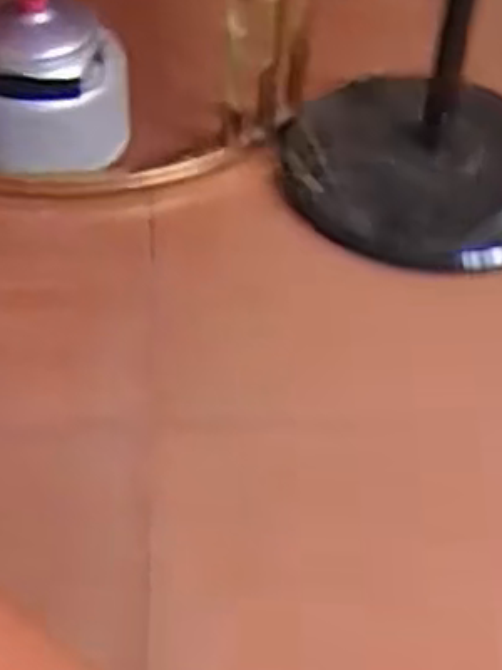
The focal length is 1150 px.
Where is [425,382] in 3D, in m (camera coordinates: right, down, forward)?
(0.178, 0.047, 1.199)

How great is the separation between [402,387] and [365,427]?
6.1 centimetres

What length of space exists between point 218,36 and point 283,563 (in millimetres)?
802

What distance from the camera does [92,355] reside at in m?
1.21

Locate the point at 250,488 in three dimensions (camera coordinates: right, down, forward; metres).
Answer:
(-0.001, 0.143, 1.118)

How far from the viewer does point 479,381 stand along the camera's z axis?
3.968ft

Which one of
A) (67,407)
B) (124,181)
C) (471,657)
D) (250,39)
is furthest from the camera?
(250,39)

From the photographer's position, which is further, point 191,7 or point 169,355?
point 191,7

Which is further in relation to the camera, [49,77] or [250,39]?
[250,39]

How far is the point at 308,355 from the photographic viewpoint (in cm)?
118.6

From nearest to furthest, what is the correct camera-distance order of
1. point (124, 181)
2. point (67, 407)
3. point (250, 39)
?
1. point (67, 407)
2. point (124, 181)
3. point (250, 39)

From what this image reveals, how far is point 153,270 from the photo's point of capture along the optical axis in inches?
48.97

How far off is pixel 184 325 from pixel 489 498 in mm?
343

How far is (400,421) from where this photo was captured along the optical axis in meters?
1.17

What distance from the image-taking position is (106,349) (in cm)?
121.5

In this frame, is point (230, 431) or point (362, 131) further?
point (362, 131)

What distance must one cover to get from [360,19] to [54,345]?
70.5cm

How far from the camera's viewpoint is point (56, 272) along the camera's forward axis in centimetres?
126.9

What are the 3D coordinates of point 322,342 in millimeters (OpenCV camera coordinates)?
(73, 6, 1197)

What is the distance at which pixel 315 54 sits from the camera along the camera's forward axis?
1.56 metres

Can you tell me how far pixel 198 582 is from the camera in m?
1.08

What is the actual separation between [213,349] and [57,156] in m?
0.36

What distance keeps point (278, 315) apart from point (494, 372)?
231 mm
